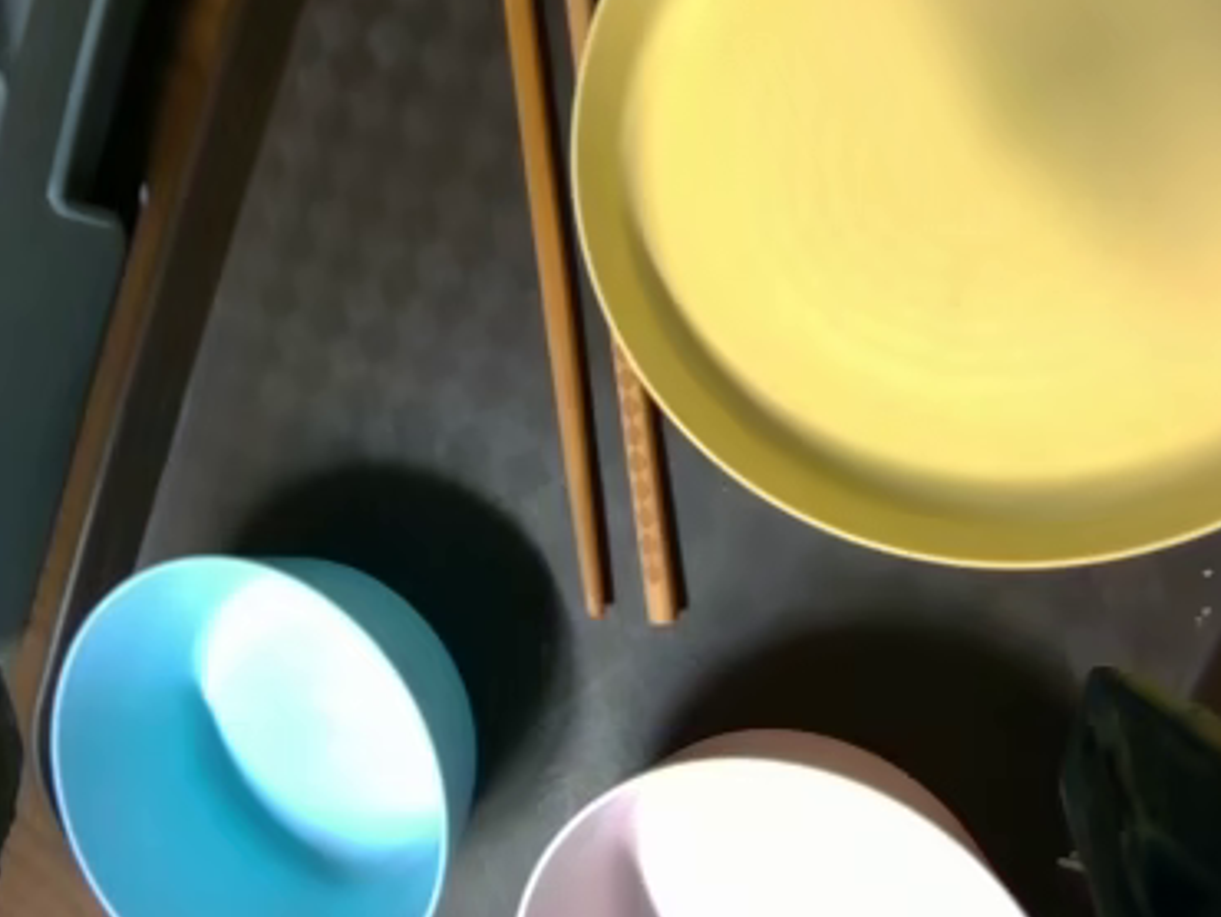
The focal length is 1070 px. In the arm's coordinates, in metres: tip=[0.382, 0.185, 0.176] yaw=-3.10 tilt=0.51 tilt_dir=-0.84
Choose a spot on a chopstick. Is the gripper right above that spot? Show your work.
Chopstick: at (572, 308)
Going straight down, the gripper lands at: (770, 490)
Gap right in the image ~ -0.052 m
Gap up in the image ~ 0.043 m
Image right, in the arm's axes = (cos(yaw), sin(yaw)) = (cos(-3.10), sin(-3.10)) = (-0.999, -0.042)
Image up, in the arm's axes = (-sin(yaw), cos(yaw)) = (0.042, -0.999)
Move = gap right * image right + gap up * image up = -0.052 * (-0.999, -0.042) + 0.043 * (0.042, -0.999) = (0.054, -0.041) m
Target = tip + move = (0.382, 0.185) + (0.054, -0.041) = (0.436, 0.144) m
Distance to move = sqrt(0.054**2 + (-0.041)**2) = 0.068 m
Lined up (within 0.02 m)? 0.068 >= 0.02, so no
